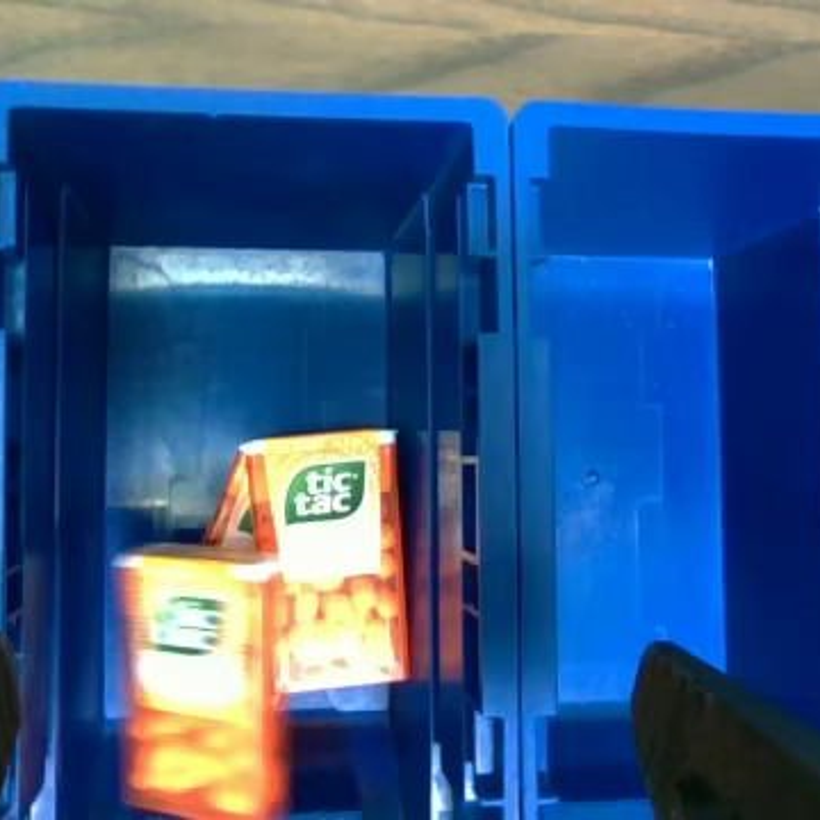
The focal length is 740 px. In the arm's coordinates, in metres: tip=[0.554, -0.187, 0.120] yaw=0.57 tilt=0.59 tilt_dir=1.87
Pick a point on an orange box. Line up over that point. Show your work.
Orange box: at (201, 593)
Going straight down, the gripper lands at: (273, 598)
Offset right in the picture ≈ -0.017 m
Offset up in the picture ≈ 0.001 m
Picture right, in the arm's axes = (cos(yaw), sin(yaw)) = (cos(0.57), sin(0.57)) = (0.842, 0.540)
Picture up, in the arm's axes = (-sin(yaw), cos(yaw)) = (-0.540, 0.842)
Move = offset right · picture right + offset up · picture up = -0.017 · (0.842, 0.540) + 0.001 · (-0.540, 0.842) = (-0.015, -0.008) m
Target = tip + move = (0.554, -0.187) + (-0.015, -0.008) = (0.539, -0.195) m
Length of the move = √((-0.015)² + (-0.008)²) = 0.017 m
Already lined up (within 0.02 m)? 0.017 < 0.02, so yes
